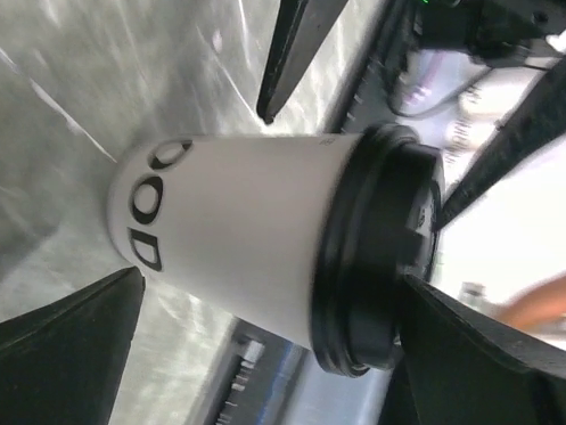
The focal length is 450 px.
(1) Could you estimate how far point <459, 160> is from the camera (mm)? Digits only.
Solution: 953
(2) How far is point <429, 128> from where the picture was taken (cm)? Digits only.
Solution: 68.7
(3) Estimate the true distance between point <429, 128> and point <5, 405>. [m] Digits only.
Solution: 0.689
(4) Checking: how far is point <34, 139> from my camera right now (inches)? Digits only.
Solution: 5.9
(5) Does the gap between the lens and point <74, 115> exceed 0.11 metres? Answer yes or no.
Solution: yes
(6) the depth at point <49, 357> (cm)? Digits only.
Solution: 9.2
